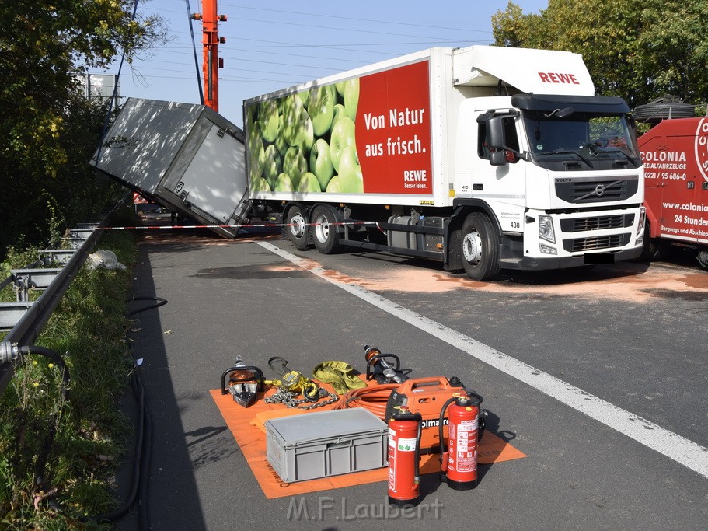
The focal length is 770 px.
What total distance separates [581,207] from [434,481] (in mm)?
7837

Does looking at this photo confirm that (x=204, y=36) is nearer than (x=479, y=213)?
No

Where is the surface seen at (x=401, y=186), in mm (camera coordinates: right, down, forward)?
(845, -1412, 13622)

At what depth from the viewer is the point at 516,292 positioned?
1134 cm

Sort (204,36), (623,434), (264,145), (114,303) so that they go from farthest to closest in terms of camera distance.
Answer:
(204,36) > (264,145) > (114,303) > (623,434)

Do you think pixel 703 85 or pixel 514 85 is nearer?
pixel 514 85

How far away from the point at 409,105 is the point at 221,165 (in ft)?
27.0

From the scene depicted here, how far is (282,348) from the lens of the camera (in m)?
8.15

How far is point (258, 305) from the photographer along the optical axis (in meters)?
10.7

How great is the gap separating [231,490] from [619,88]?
27.3 meters

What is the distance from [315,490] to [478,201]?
8.28m

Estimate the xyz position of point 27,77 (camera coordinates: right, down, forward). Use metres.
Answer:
(-6.02, -3.47, 14.19)

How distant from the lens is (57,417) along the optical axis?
4375 mm

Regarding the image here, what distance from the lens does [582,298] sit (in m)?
10.7

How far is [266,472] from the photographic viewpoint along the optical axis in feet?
15.9

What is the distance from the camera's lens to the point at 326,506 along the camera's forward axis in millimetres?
4381

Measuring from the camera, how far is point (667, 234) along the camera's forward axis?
43.8 feet

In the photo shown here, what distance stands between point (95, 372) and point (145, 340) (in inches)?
90.9

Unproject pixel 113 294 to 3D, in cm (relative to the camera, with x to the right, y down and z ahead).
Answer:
(-333, 40, 1067)

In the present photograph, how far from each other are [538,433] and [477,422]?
1119mm

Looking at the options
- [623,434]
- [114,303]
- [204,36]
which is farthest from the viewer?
[204,36]

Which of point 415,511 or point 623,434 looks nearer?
point 415,511

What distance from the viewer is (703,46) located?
21.1m
